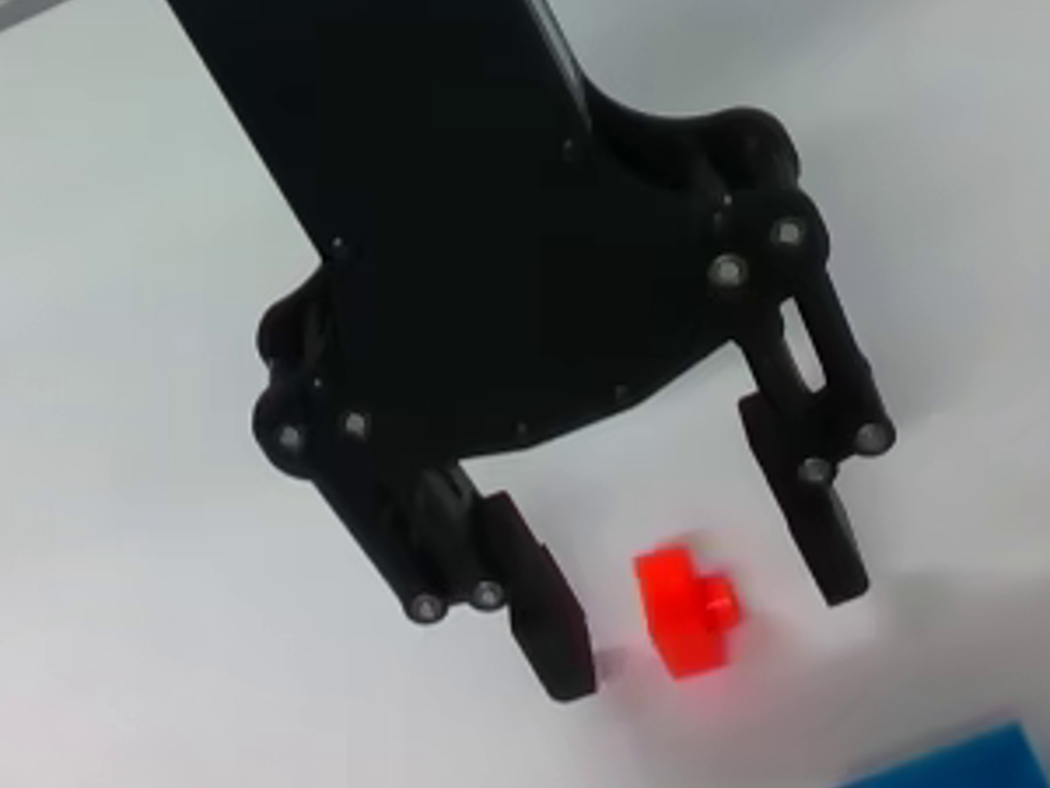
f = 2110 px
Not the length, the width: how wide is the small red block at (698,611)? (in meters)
0.017 m
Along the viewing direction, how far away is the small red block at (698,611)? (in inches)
13.4 in
